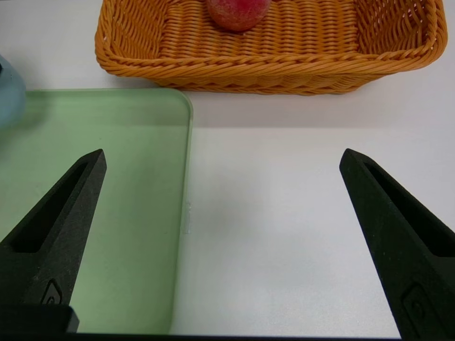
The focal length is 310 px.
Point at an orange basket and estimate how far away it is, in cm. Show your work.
Location: (268, 71)
Edges: (95, 47), (445, 47)
Size in pixels = 445 - 95 = 350 px
True size ≈ 29.1 cm
Distance = focal length · true size / size in pixels = 310 · 29.1 / 350 = 25.8 cm
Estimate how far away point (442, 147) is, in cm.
30.0
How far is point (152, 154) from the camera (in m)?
0.335
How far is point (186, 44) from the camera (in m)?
0.363
